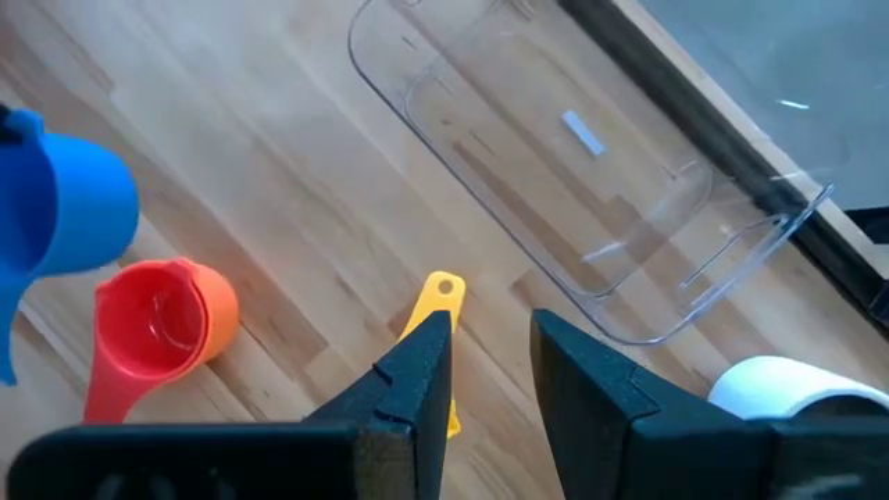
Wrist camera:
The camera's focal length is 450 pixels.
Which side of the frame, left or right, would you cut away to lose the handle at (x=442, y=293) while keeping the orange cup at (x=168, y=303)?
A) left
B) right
B

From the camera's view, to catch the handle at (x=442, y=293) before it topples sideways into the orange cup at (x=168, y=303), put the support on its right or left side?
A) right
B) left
B

